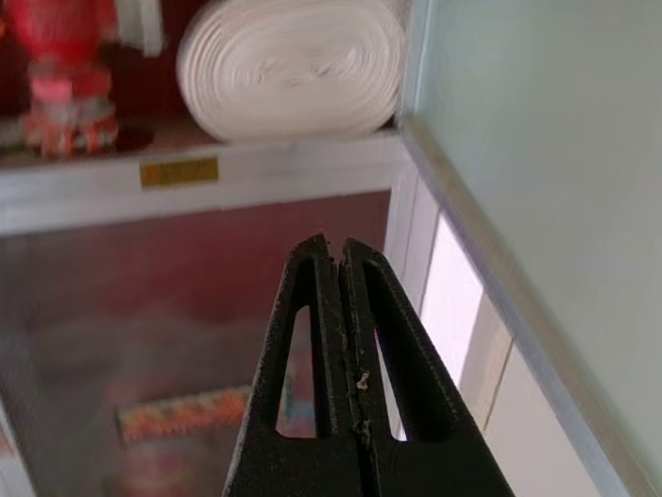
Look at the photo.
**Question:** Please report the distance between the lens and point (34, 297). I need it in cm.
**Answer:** About 75.1 cm

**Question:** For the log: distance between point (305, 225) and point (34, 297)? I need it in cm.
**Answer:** About 36.1 cm

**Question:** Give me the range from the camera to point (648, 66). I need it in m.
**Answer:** About 0.385 m

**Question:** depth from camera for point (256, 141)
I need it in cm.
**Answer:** About 75.8 cm

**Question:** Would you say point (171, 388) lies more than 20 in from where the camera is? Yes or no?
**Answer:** Yes

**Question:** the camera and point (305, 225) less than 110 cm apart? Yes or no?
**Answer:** Yes

